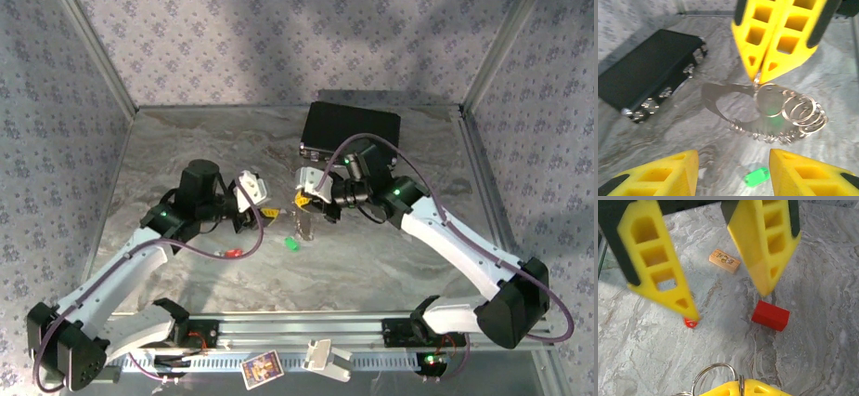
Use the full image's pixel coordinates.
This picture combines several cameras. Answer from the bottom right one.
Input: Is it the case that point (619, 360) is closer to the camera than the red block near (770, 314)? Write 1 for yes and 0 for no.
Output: 1
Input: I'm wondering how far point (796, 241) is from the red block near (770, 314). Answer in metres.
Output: Looks like 0.263m.
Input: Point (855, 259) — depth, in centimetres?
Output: About 54.4cm.
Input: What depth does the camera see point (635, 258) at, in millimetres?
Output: That's 101mm.
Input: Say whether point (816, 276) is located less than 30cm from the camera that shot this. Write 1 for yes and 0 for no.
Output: 0
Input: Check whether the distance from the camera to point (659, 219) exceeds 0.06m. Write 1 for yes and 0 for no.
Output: 1
